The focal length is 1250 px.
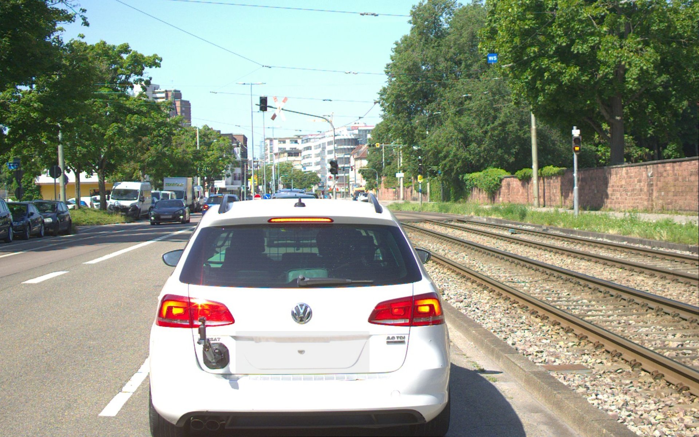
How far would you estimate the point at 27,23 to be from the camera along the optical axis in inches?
1768

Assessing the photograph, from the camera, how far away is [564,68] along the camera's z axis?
2121 inches

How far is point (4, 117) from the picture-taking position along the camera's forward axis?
178 ft

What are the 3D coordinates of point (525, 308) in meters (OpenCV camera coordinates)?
(2.21, 1.16, 15.50)

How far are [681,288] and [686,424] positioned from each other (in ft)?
33.6

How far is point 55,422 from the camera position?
8.08 meters

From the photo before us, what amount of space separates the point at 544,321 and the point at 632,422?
21.7 feet

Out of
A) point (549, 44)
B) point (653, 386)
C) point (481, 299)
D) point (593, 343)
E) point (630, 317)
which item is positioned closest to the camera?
point (653, 386)

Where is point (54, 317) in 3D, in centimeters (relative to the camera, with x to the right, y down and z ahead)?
(-347, 121, 1480)

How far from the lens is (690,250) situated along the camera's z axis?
2661 cm

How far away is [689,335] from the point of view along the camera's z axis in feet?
41.9

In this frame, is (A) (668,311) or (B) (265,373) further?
(A) (668,311)

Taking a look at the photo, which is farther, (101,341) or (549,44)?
(549,44)

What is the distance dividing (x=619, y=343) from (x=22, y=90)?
44.4 meters

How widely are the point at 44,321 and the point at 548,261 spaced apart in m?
13.7

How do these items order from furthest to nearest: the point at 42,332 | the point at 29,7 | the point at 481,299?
1. the point at 29,7
2. the point at 481,299
3. the point at 42,332

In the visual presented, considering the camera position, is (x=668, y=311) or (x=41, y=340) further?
(x=668, y=311)

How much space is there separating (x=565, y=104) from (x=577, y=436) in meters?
49.1

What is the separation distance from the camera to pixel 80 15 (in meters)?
55.2

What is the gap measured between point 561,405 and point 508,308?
730cm

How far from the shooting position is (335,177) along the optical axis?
213ft

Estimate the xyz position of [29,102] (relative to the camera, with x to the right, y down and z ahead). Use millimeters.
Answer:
(-13414, -4699, 52673)

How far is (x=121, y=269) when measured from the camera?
23719 mm
